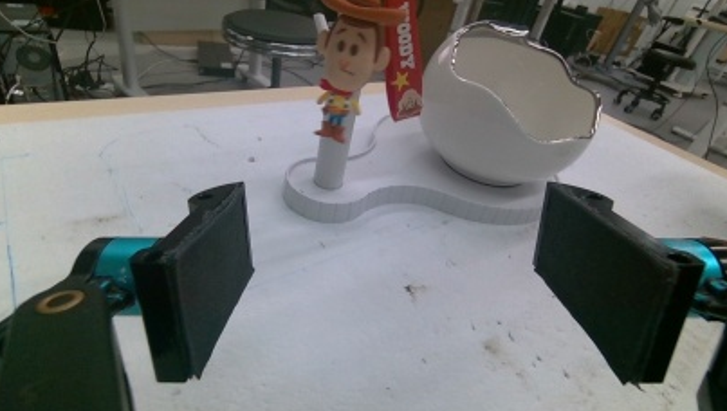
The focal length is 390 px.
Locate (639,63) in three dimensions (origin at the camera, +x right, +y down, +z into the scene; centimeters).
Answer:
(227.2, -116.6, 321.2)

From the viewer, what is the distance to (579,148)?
27.4 centimetres

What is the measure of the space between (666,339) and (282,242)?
19.3 cm

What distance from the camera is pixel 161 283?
0.066m

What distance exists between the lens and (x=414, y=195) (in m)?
0.289

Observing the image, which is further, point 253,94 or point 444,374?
point 253,94

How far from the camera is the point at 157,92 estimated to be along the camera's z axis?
65.88 inches

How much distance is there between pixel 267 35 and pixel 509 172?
0.882 m

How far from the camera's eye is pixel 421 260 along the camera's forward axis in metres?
0.246

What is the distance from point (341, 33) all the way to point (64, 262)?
6.86 inches

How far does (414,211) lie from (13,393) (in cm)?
25.3

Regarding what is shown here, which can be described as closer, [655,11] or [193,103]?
[193,103]

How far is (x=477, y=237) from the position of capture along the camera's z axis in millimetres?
278

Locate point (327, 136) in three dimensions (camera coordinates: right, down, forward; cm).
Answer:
(-1.9, -3.6, 20.5)

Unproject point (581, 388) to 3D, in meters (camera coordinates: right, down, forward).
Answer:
(0.108, 0.090, 0.194)

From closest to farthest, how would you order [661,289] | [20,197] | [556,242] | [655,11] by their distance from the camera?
[661,289] → [556,242] → [20,197] → [655,11]

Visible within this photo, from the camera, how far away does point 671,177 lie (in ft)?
1.470

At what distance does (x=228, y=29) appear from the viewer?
1013 mm

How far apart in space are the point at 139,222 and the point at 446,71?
0.711ft

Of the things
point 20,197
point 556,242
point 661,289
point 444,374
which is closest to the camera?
point 661,289

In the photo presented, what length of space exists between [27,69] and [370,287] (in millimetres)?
1509

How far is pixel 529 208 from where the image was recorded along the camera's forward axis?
0.984 ft

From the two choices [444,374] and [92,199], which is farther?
[92,199]
